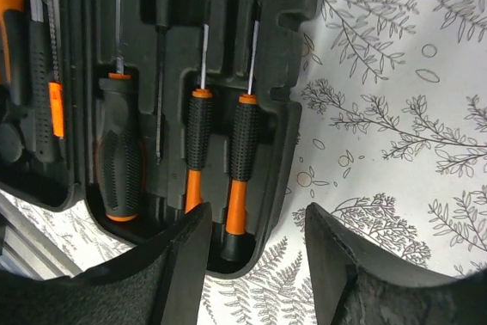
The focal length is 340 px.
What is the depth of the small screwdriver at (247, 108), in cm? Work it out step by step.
True size ≈ 13.1 cm
Opposite edges: (233, 261), (256, 20)
Size in pixels = √((256 − 233)² + (261 − 20)²) = 242 px
Distance from the camera = focal length × true size ÷ size in pixels = 340 × 13.1 ÷ 242 = 18.4 cm
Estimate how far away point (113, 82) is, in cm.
20.5
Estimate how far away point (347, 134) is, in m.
0.180
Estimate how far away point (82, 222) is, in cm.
29.6
